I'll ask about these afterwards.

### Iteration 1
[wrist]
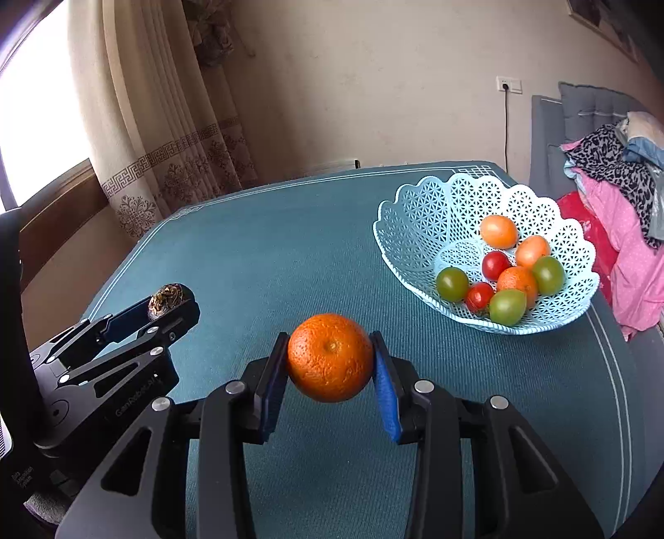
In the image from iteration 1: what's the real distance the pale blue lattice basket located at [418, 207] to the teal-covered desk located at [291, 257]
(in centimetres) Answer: 16.2

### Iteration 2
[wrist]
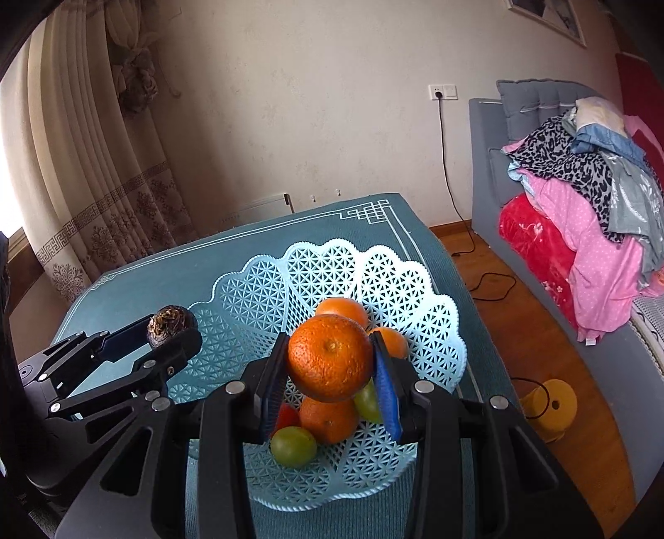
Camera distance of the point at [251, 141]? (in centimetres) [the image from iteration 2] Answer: 115.4
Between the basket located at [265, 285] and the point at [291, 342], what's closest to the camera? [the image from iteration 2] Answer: point at [291, 342]
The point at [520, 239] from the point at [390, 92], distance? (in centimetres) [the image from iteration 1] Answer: 122.8
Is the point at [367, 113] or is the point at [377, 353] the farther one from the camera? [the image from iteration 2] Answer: point at [367, 113]
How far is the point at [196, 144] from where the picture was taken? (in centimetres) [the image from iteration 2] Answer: 111.0
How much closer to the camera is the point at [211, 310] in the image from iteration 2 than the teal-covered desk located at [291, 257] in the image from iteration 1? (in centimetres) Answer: 9.7
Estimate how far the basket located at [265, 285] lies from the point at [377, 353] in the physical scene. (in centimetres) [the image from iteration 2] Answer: 16.7
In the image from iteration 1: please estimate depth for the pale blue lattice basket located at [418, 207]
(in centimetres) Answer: 26.4
